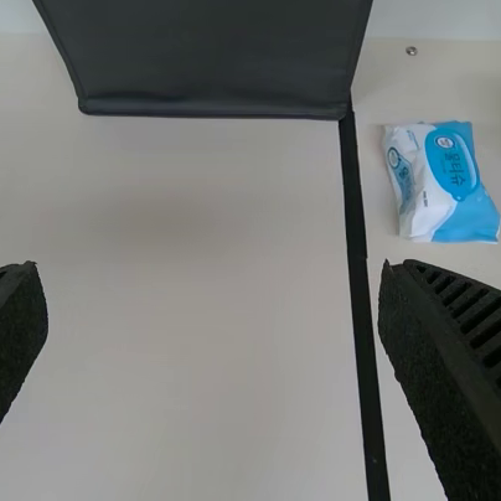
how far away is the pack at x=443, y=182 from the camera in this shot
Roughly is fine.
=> I'd estimate 44 cm.
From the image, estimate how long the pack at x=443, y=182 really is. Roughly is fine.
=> Estimated 12 cm.
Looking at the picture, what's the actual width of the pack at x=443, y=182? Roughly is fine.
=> 8 cm, roughly.
